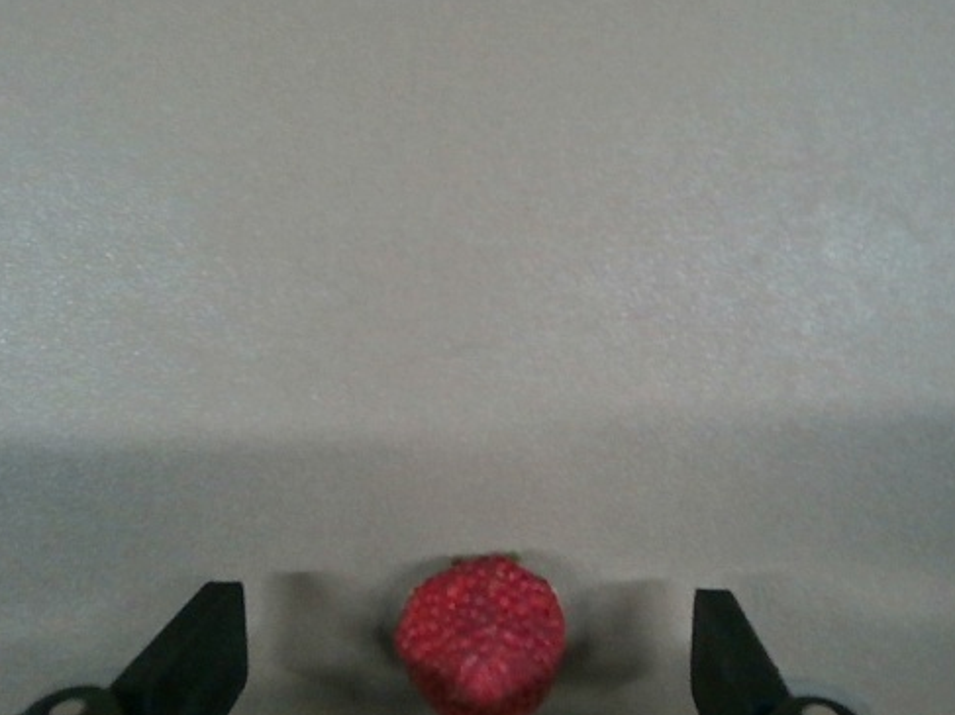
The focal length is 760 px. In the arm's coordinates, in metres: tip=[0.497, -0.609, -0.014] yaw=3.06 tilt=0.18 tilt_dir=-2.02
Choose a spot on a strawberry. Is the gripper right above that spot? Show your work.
Strawberry: pixel (479, 637)
Spot straight below the gripper: (470, 632)
Error right in the picture ~ 0.002 m
Error up in the picture ~ 0.008 m
Picture right, in the arm's axes = (cos(yaw), sin(yaw)) = (cos(3.06), sin(3.06)) = (-0.997, 0.082)
Picture up, in the arm's axes = (-sin(yaw), cos(yaw)) = (-0.082, -0.997)
Move = error right * picture right + error up * picture up = 0.002 * (-0.997, 0.082) + 0.008 * (-0.082, -0.997) = (-0.003, -0.008) m
Goal = tip + move = (0.497, -0.609) + (-0.003, -0.008) = (0.494, -0.617) m
Length of the move = sqrt((-0.003)**2 + (-0.008)**2) = 0.009 m
Lined up (within 0.02 m)? 0.009 < 0.02, so yes
